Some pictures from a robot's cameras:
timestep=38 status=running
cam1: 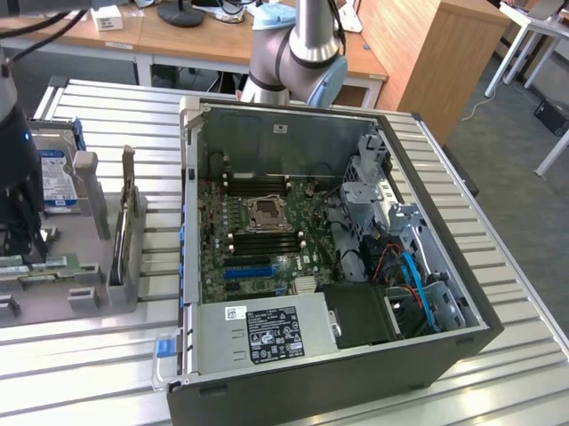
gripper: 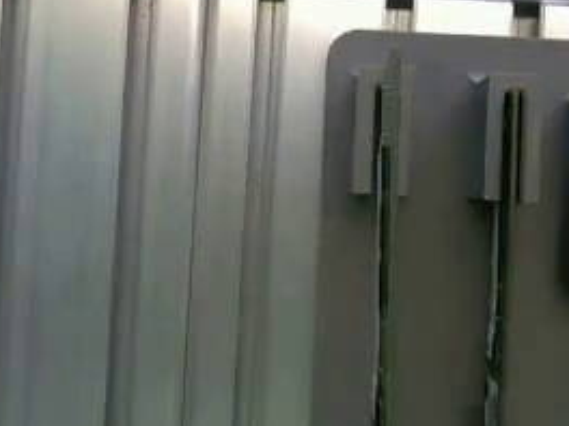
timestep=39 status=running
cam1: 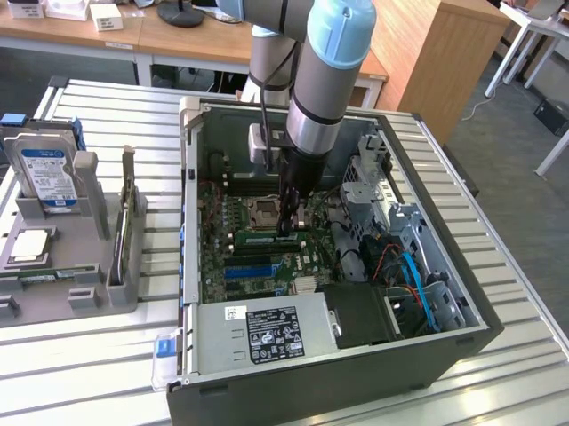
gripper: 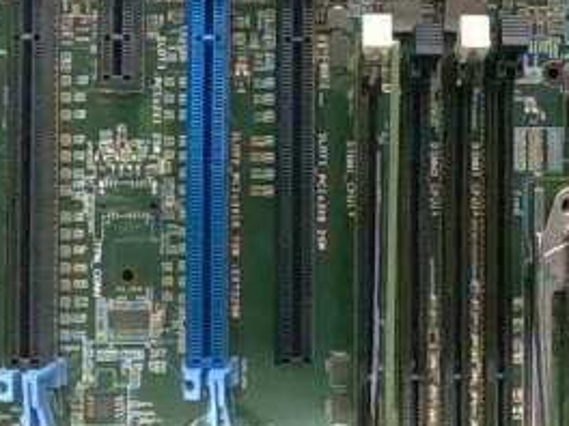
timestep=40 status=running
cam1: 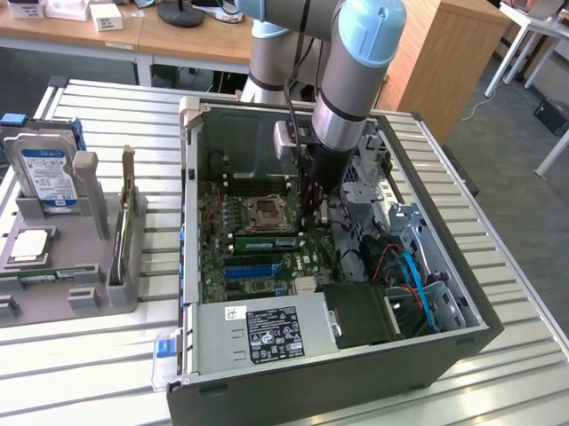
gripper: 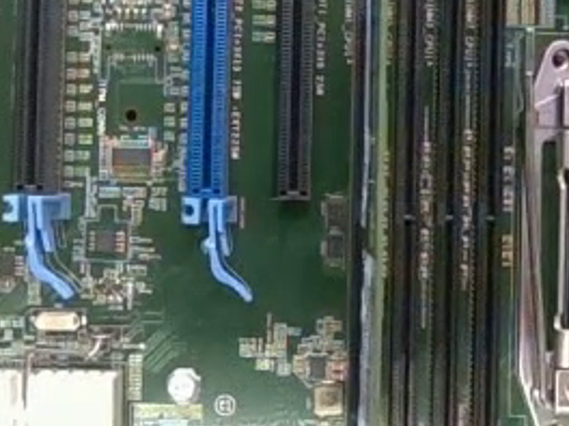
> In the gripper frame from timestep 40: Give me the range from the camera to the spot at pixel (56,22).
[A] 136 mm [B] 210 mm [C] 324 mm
B
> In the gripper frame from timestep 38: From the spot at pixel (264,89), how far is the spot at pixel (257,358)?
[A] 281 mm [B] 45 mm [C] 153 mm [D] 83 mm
D
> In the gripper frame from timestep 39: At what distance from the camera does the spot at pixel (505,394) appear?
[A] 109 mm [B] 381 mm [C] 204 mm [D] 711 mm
C
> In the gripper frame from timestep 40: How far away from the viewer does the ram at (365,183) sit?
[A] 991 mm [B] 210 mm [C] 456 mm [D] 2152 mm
B
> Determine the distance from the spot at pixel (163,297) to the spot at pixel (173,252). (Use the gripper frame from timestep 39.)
11 mm
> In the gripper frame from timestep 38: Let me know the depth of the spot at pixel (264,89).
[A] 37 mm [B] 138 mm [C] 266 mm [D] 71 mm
C
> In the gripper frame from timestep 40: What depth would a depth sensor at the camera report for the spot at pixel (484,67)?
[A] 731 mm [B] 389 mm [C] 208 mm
C
